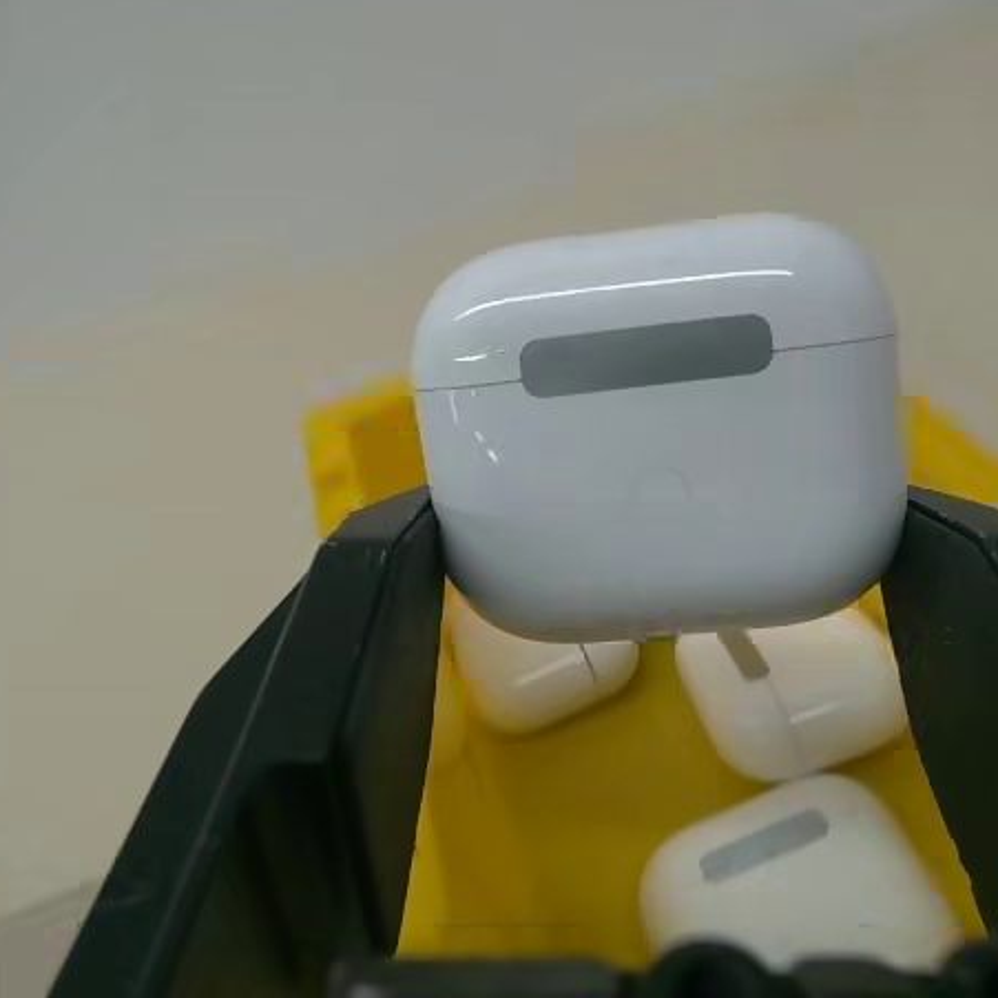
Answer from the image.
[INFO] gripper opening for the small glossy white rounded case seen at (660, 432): 4.8 centimetres.
